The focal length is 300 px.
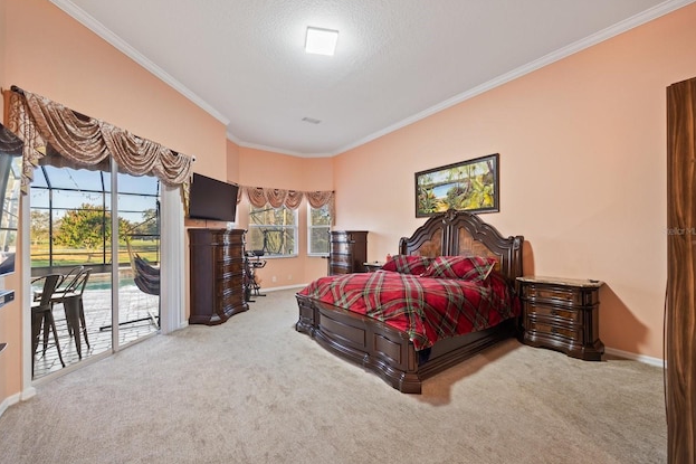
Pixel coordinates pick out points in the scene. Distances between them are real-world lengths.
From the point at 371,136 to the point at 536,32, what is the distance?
3151 millimetres

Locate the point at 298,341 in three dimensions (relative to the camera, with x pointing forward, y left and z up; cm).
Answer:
(330, 55, -122)

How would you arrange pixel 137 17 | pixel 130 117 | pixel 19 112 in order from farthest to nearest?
pixel 130 117 → pixel 137 17 → pixel 19 112

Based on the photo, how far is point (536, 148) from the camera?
343 centimetres

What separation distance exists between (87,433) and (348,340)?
6.29ft

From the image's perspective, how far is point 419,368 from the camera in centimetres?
240

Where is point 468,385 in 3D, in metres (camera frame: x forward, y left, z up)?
(2.33, -0.95, -1.20)

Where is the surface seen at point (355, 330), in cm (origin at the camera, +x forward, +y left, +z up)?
(278, -7, -92)

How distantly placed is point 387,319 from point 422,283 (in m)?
0.79

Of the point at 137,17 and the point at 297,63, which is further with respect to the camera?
the point at 297,63

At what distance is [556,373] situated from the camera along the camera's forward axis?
98.1 inches

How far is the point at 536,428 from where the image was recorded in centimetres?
180

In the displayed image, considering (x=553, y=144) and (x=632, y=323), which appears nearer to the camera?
(x=632, y=323)

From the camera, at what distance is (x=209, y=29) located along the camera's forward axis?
2.74 m

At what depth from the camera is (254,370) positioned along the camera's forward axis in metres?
2.60

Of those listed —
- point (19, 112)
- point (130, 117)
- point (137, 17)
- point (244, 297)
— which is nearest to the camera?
point (19, 112)

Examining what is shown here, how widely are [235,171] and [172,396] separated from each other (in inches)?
173

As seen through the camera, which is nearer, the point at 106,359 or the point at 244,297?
the point at 106,359

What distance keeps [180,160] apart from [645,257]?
5.01 meters

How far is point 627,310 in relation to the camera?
2795 mm

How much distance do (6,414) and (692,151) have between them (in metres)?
3.97

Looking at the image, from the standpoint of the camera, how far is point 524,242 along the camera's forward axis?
3.54 m

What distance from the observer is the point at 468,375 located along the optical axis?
98.4 inches
